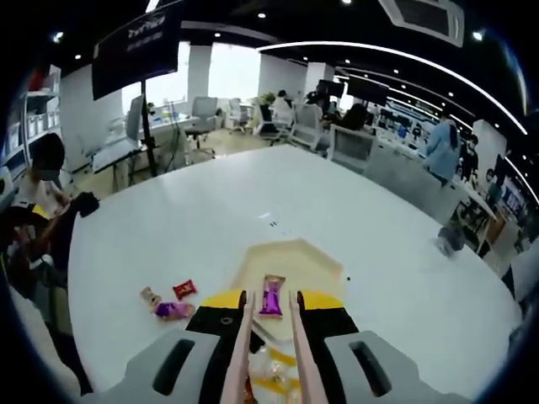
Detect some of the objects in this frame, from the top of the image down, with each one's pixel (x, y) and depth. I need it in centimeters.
- black monitor: [336, 89], 288.8 cm
- black monitor: [365, 90], 189.0 cm
- gray office chair: [203, 108], 244.8 cm
- gray office chair: [239, 115], 400.1 cm
- gray office chair: [266, 129], 232.4 cm
- gray office chair: [307, 132], 205.7 cm
- gray office chair: [349, 149], 157.9 cm
- beige octagonal tray: [305, 267], 35.0 cm
- purple candy wrapper: [272, 284], 29.9 cm
- red candy wrapper: [187, 288], 27.5 cm
- purple candy wrapper: [170, 310], 22.2 cm

